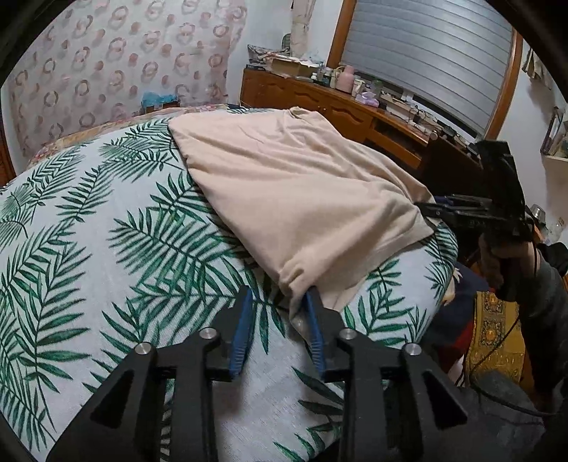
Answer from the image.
- the surface at (x=435, y=256) camera distance: 8 inches
- greater camera distance (the surface at (x=381, y=92), the surface at (x=336, y=416)): The surface at (x=381, y=92)
- the surface at (x=294, y=184) distance from viewpoint: 7 inches
